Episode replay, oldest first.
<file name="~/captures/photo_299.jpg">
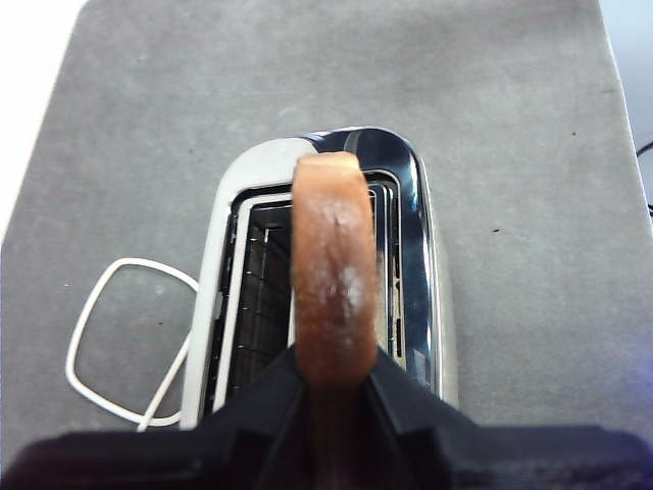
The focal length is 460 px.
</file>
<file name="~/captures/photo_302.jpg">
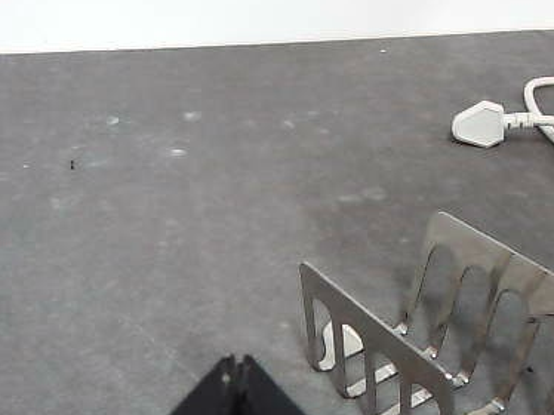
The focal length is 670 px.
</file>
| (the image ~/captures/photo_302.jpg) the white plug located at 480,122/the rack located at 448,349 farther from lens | white plug |
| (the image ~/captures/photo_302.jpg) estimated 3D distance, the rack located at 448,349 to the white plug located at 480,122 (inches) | 9.8 |
